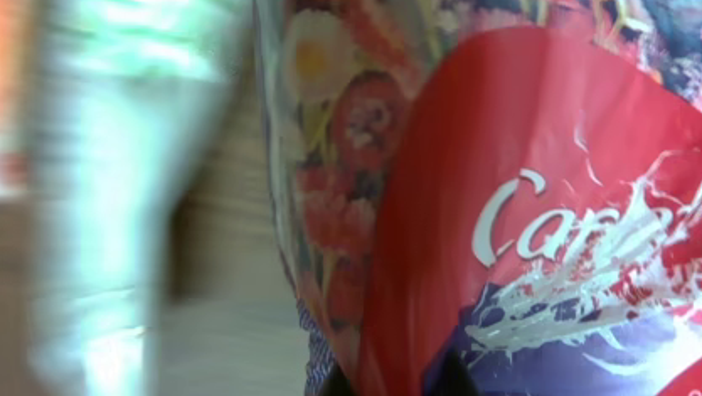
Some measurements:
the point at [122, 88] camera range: 204 mm
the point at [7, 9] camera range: 173 mm
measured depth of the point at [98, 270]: 225 mm
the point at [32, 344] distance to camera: 235 mm
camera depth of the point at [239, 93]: 205 mm
